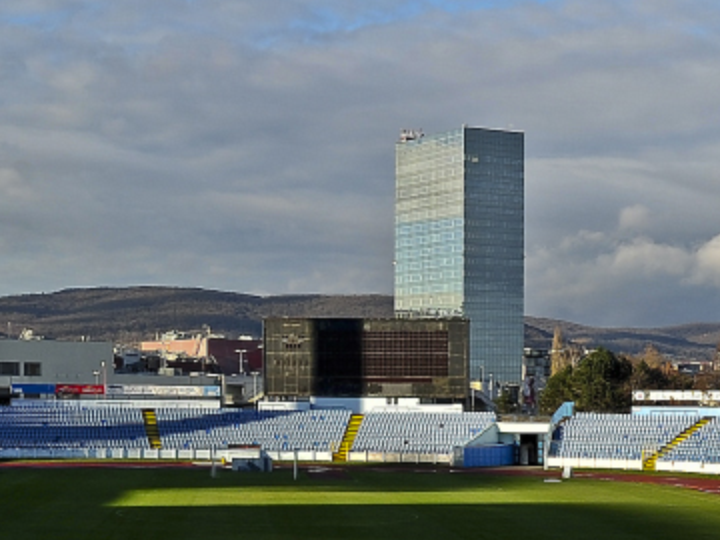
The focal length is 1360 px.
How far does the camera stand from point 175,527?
48674mm

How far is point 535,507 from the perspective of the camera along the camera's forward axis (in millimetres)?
60781

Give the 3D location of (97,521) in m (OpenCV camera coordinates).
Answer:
(-9.86, 9.40, 50.40)

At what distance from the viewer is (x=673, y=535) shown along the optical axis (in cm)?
4929

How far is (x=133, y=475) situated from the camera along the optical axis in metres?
78.5

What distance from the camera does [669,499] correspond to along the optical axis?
6882 centimetres

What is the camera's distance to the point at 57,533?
4598 centimetres

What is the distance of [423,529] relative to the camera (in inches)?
1964

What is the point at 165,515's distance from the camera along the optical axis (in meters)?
53.6

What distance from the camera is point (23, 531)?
46390 millimetres

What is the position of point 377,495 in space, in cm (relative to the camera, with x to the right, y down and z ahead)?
(81, 1142, 6928)
